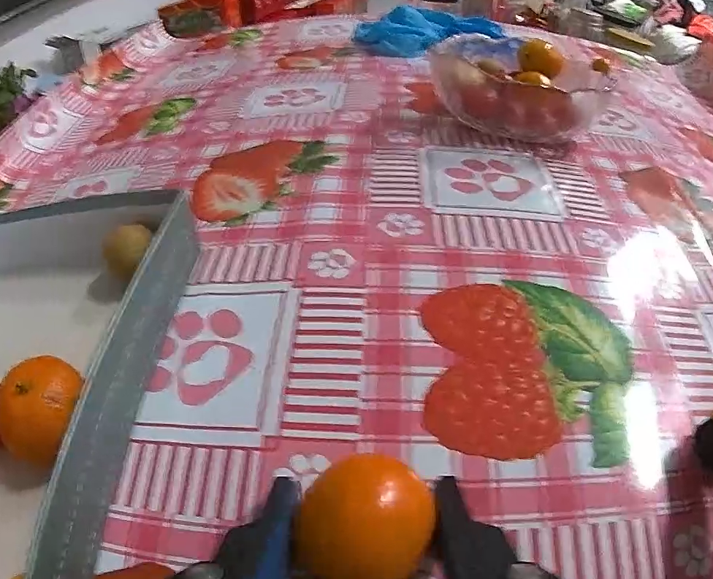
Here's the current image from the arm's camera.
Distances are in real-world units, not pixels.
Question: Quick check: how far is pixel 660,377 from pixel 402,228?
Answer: 12.8 cm

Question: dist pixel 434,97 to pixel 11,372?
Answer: 31.7 cm

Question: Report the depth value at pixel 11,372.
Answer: 11.7 cm

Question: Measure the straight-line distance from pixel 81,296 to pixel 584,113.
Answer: 29.0 cm

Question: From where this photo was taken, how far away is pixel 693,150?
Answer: 29.4 cm

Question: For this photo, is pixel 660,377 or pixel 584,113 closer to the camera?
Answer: pixel 660,377

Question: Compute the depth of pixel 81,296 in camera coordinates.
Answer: 18.3 cm

